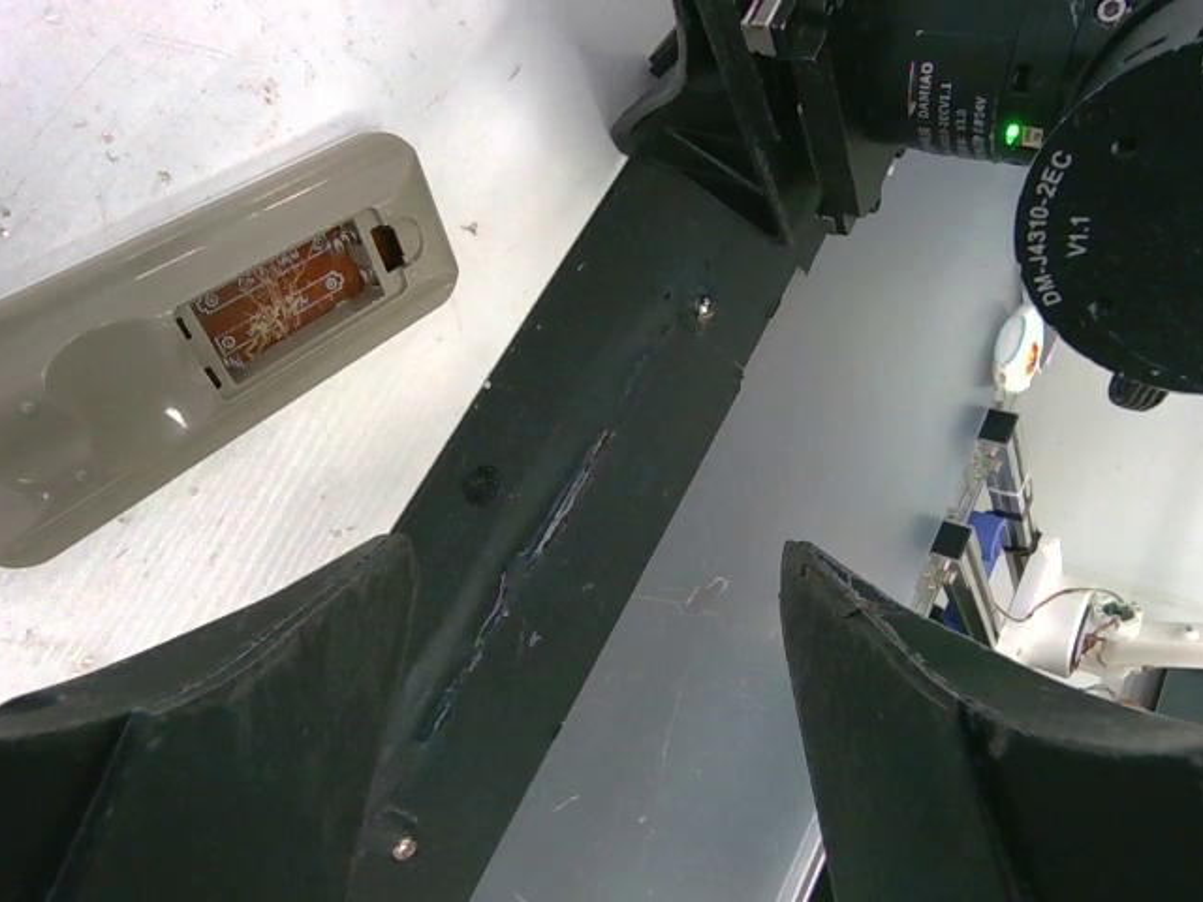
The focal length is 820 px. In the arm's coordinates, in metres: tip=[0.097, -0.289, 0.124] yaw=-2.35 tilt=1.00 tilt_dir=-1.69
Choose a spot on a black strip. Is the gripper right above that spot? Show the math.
Black strip: pixel (583, 433)
Spot straight below the gripper: (276, 430)
Gap right in the image ≈ 0.120 m
Gap up in the image ≈ -0.029 m
Image right, in the arm's axes = (cos(yaw), sin(yaw)) = (cos(-2.35), sin(-2.35)) = (-0.703, -0.711)
Image up, in the arm's axes = (-sin(yaw), cos(yaw)) = (0.711, -0.703)
Move = gap right × image right + gap up × image up = 0.120 × (-0.703, -0.711) + (-0.029) × (0.711, -0.703) = (-0.105, -0.065) m
Target = tip + move = (0.097, -0.289) + (-0.105, -0.065) = (-0.008, -0.354) m
Distance to move = √((-0.105)² + (-0.065)²) = 0.123 m
Lined up (within 0.02 m)? 0.123 ≥ 0.02, so no
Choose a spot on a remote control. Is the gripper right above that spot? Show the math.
Remote control: pixel (76, 423)
Spot straight below the gripper: (276, 430)
Gap right in the image ≈ -0.051 m
Gap up in the image ≈ 0.019 m
Image right, in the arm's axes = (cos(yaw), sin(yaw)) = (cos(-2.35), sin(-2.35)) = (-0.703, -0.711)
Image up, in the arm's axes = (-sin(yaw), cos(yaw)) = (0.711, -0.703)
Move = gap right × image right + gap up × image up = -0.051 × (-0.703, -0.711) + 0.019 × (0.711, -0.703) = (0.049, 0.023) m
Target = tip + move = (0.097, -0.289) + (0.049, 0.023) = (0.146, -0.266) m
Distance to move = √(0.049² + 0.023²) = 0.054 m
Lined up (within 0.02 m)? 0.054 ≥ 0.02, so no
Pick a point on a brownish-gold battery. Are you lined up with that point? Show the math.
Brownish-gold battery: pixel (273, 316)
Spot straight below the gripper: (276, 430)
Gap right in the image ≈ -0.006 m
Gap up in the image ≈ 0.035 m
Image right, in the arm's axes = (cos(yaw), sin(yaw)) = (cos(-2.35), sin(-2.35)) = (-0.703, -0.711)
Image up, in the arm's axes = (-sin(yaw), cos(yaw)) = (0.711, -0.703)
Move = gap right × image right + gap up × image up = -0.006 × (-0.703, -0.711) + 0.035 × (0.711, -0.703) = (0.029, -0.020) m
Target = tip + move = (0.097, -0.289) + (0.029, -0.020) = (0.126, -0.309) m
Distance to move = √(0.029² + (-0.020)²) = 0.035 m
Lined up (within 0.02 m)? 0.035 ≥ 0.02, so no
